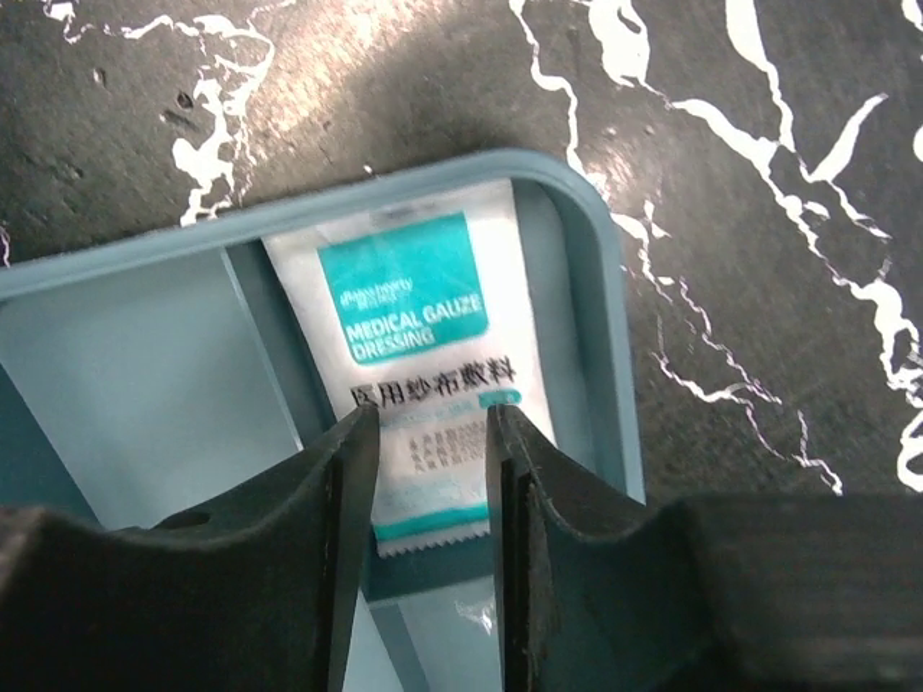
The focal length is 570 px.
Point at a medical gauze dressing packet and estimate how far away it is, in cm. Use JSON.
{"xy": [408, 294], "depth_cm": 13.9}
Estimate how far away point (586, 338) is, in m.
0.150
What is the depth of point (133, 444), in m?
0.155
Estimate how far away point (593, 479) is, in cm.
9.3
